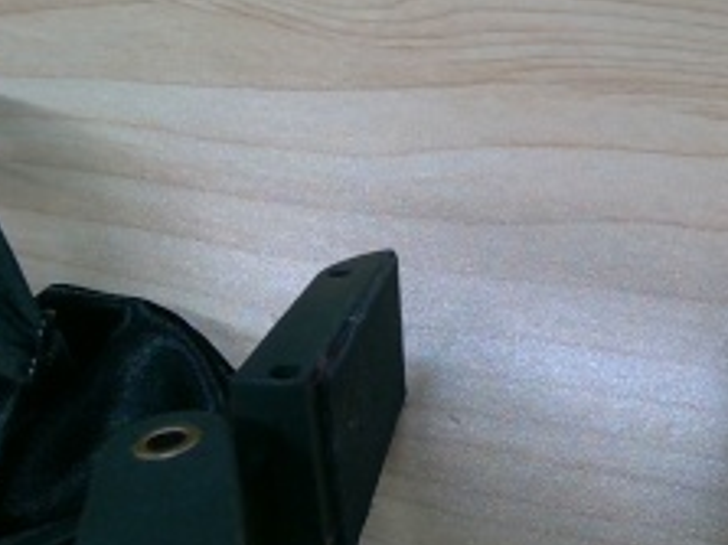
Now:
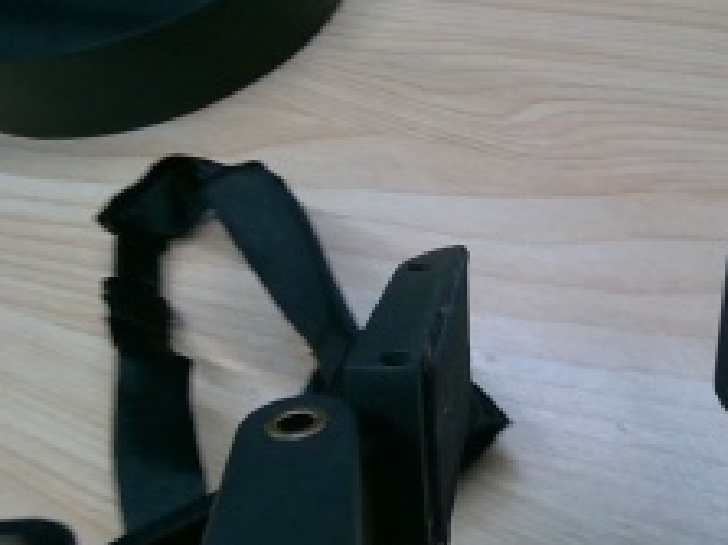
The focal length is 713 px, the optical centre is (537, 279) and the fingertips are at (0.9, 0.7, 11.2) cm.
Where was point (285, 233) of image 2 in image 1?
out of view
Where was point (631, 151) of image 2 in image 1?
[491, 28]
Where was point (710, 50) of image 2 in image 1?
out of view
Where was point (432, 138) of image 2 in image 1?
[219, 9]
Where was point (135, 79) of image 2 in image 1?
out of view
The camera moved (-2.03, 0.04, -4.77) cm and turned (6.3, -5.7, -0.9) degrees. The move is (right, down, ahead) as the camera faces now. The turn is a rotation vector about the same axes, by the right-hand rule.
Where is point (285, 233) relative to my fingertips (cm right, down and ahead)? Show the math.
In image 1: out of view, so can't triangulate
Estimated depth ≈ 14.7 cm
Right of the camera = (x - centre x) × depth / focal length = (285 - 537) × 14.7 / 713 = -5.2 cm
Down from the camera = (y - centre y) × depth / focal length = (233 - 279) × 14.7 / 713 = -0.9 cm
From the fingertips = (right, down, depth) - fingertips = (-5.2, -0.9, 14.7) - (0.9, 0.7, 11.2) = (-6.1, -1.6, 3.5) cm
Is that point where the fingertips would close? no
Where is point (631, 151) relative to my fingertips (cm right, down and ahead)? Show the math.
In image 1: (491, 28)
Lens distortion: small
With the camera's turn undone = (491, 28) rotated by (-6.3, 5.7, 0.9) degrees = (566, 113)
Shift in x = 566 - 631 = -65 px
Pixels from centre = 566 - 537 = 29 px
Depth = (focal length × move right - pixels from centre × move ahead) / shift = (713 × (-2.03) - 29 × (-4.77)) / (-65) = (-1447.39 - (-138.33)) / (-65) = -1309.06 / (-65) = 20.1 cm
Right of the camera = (x - centre x) × depth / focal length = (631 - 537) × 20.1 / 713 = 2.6 cm
Down from the camera = (y - centre y) × depth / focal length = (151 - 279) × 20.1 / 713 = -3.6 cm
From the fingertips = (right, down, depth) - fingertips = (2.6, -3.6, 20.1) - (0.9, 0.7, 11.2) = (1.7, -4.3, 8.9) cm
Is that point where the fingertips would close? no
